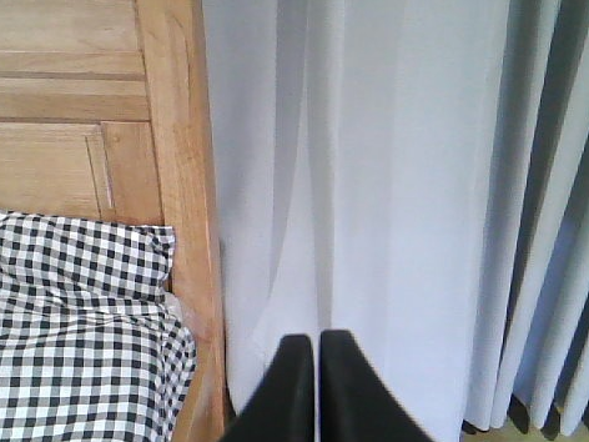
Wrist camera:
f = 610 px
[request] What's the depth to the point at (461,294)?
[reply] Roughly 94.8 cm
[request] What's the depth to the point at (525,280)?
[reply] Roughly 106.5 cm
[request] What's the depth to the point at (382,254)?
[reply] Roughly 93.4 cm
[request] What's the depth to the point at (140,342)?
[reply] Roughly 71.5 cm
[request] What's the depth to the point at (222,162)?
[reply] Roughly 90.6 cm
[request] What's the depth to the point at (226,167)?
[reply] Roughly 91.0 cm
